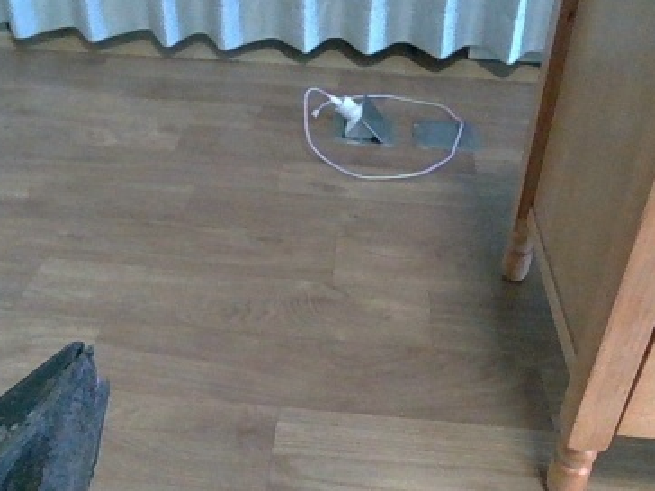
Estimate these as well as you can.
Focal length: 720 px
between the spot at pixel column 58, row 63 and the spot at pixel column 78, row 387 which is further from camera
The spot at pixel column 58, row 63

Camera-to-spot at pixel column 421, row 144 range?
About 54.2 in

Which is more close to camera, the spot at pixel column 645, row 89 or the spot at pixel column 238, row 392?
The spot at pixel column 645, row 89

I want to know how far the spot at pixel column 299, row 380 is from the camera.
About 33.6 in

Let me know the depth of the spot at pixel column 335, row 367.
About 34.4 in

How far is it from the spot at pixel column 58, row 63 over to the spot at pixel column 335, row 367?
About 46.1 in

